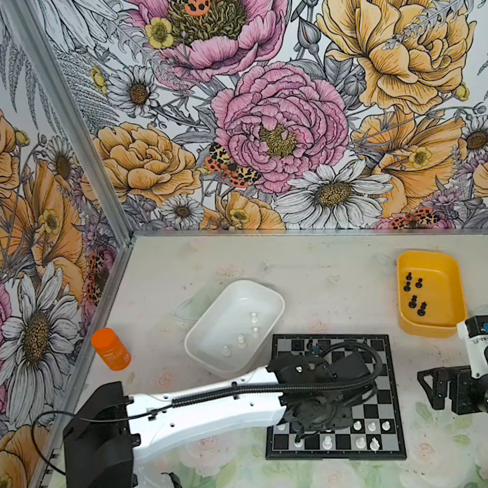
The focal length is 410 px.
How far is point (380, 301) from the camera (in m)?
1.101
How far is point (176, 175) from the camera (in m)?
1.132
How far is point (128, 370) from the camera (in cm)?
95.5
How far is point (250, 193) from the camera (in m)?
1.183
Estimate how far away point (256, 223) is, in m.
1.274
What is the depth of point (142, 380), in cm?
94.3
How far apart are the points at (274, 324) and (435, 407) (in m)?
0.435
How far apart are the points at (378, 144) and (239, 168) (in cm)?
37.7
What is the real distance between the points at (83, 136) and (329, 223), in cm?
70.4
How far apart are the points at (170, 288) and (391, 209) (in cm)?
67.9
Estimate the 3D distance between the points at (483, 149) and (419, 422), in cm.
71.5
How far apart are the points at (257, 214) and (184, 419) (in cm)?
85.7
